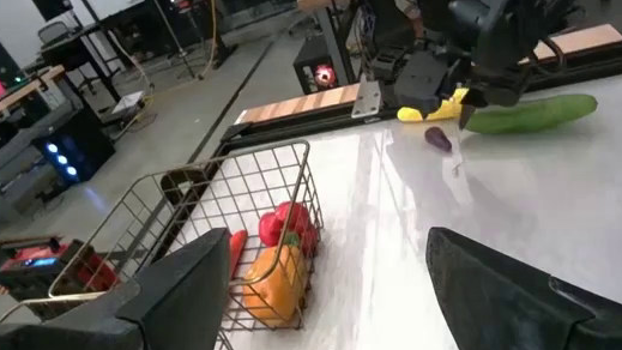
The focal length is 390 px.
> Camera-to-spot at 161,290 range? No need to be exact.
It's 7cm away.
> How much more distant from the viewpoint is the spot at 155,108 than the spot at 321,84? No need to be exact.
182cm.
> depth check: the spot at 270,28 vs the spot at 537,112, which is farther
The more distant is the spot at 270,28.
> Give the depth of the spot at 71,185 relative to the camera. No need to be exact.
About 327cm.
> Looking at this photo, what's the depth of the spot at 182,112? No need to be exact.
Estimated at 375cm.
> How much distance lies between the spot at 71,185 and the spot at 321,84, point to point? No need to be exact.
Roughly 243cm.
